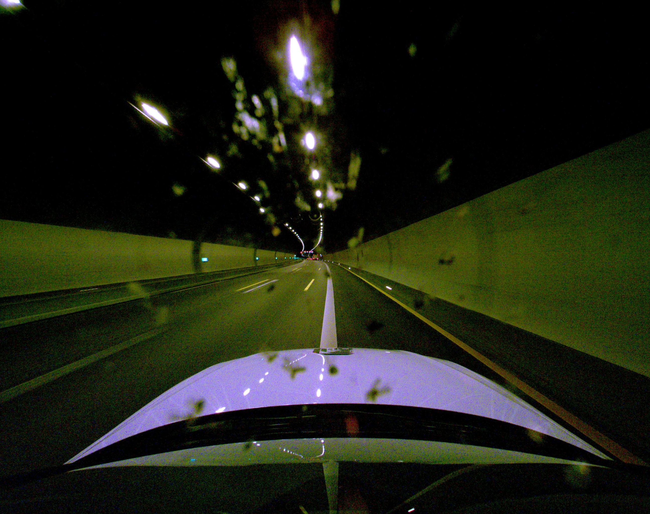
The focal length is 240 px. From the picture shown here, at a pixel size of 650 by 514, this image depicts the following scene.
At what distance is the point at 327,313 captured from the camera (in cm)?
656

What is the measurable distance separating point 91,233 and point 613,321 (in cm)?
1919

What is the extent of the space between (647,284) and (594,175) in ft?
5.30

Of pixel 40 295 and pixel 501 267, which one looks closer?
pixel 501 267

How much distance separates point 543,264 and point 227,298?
9475 millimetres

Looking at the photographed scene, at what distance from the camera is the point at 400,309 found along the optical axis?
6.89 metres

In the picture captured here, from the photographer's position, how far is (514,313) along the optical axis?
5210 millimetres

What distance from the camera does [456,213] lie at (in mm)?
7510

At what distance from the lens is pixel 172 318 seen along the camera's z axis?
6.35 m

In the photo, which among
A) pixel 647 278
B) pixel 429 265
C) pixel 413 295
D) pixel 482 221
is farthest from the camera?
pixel 429 265

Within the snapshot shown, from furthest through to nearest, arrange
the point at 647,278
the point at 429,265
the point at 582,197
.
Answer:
the point at 429,265
the point at 582,197
the point at 647,278

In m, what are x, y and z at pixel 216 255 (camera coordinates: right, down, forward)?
(-12.85, -0.01, 27.60)

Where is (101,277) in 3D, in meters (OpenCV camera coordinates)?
(-12.61, 1.21, 13.47)

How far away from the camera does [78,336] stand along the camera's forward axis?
501 centimetres

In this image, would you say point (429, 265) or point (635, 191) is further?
point (429, 265)

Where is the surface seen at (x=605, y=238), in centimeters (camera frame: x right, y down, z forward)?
(408, -25, 360)

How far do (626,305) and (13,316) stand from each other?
11.6 metres

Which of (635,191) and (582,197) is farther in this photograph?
(582,197)

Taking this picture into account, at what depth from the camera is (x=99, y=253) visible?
1347cm

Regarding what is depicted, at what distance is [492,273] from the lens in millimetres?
6125

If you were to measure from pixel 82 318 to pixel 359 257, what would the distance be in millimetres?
27748

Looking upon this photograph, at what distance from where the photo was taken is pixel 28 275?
10234 millimetres

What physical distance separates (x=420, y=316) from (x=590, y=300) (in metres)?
2.99
